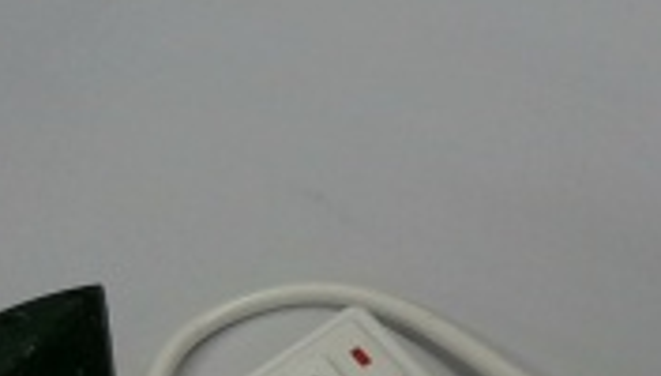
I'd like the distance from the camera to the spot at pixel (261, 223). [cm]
30cm from the camera.

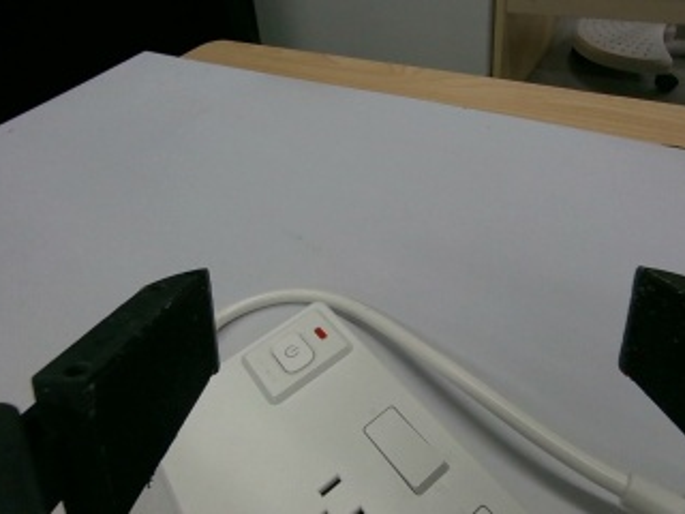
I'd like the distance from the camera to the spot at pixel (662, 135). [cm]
32cm from the camera.

